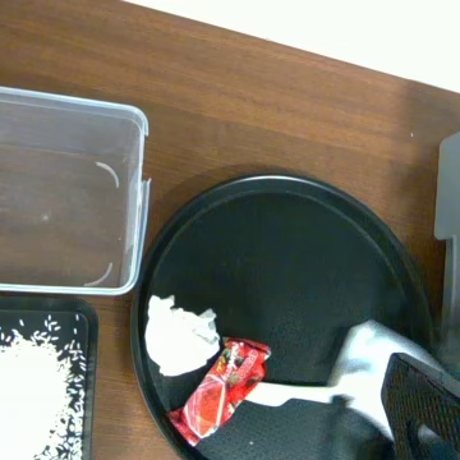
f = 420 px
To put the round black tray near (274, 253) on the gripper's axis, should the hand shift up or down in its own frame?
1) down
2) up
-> 1
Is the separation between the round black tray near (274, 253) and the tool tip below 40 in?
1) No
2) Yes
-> 2
